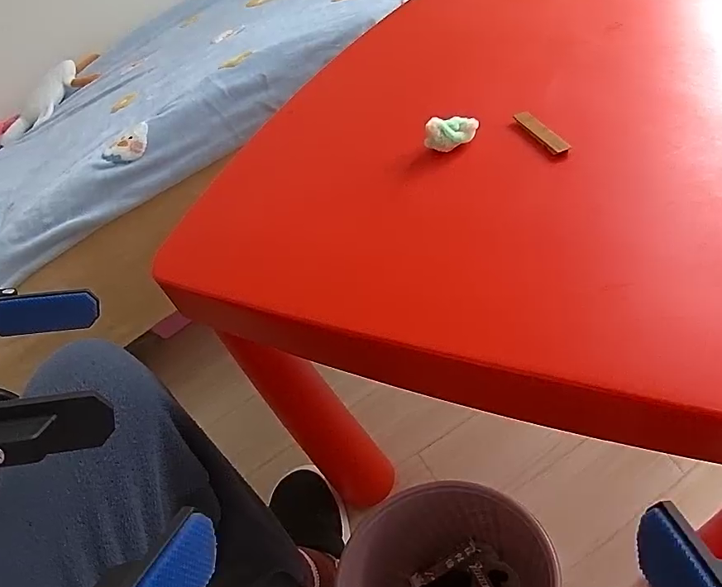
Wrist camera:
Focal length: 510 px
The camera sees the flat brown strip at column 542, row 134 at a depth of 32 cm.
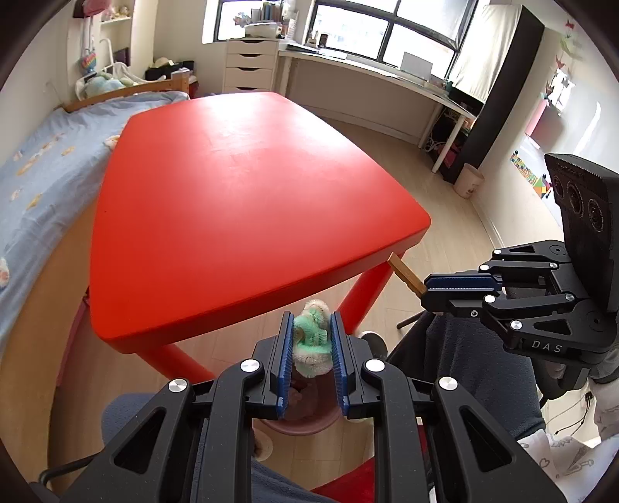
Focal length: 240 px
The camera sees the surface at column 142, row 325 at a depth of 18 cm.
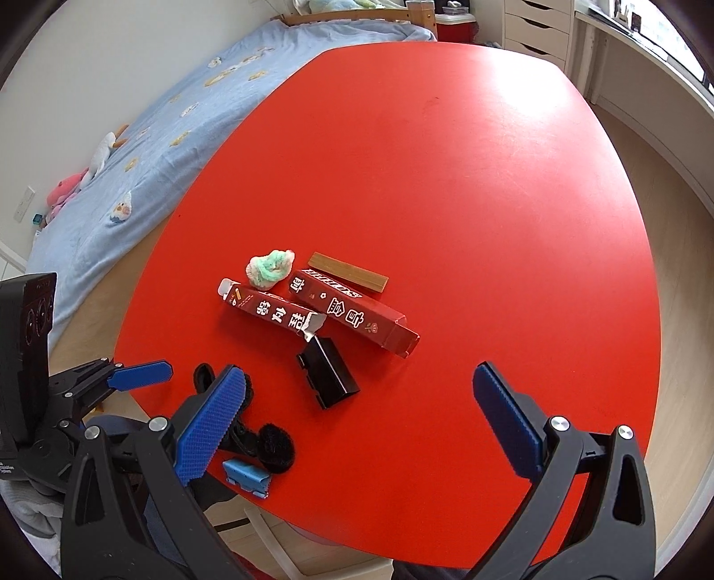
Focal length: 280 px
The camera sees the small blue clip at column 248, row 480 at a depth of 14 cm.
